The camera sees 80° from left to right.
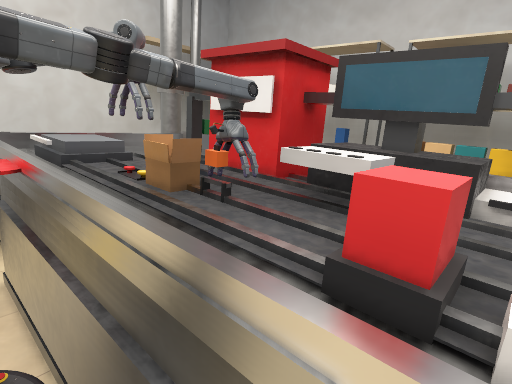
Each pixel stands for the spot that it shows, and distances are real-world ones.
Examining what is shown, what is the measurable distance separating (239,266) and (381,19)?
4.815m

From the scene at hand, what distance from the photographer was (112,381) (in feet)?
2.806

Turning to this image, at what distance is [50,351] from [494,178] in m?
2.086

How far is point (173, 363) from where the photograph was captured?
0.685 meters

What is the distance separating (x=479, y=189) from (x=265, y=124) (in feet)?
2.919

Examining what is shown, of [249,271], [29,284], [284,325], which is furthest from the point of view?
[29,284]

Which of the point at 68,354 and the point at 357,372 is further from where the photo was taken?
the point at 68,354

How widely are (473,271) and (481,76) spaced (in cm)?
72.8

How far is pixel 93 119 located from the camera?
4644mm

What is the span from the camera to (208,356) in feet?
1.926

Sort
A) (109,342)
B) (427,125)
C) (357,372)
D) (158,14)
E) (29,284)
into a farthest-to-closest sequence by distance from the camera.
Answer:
(158,14), (427,125), (29,284), (109,342), (357,372)

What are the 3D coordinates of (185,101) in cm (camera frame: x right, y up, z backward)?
(-133.0, 170.8, -576.4)

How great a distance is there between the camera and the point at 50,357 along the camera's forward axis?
1380 millimetres

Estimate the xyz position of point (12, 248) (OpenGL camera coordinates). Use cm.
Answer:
(-131.7, -30.6, -165.2)

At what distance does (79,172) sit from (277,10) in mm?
5181

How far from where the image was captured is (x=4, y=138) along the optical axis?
6.095ft

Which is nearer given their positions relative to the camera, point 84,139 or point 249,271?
point 249,271

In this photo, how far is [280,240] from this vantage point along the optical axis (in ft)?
2.227

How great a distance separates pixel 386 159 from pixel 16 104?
4.700m

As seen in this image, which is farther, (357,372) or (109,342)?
(109,342)

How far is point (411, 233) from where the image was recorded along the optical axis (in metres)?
0.452

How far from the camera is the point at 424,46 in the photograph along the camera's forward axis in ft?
11.186

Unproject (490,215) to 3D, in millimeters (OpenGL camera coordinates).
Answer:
(769, -77, -1001)
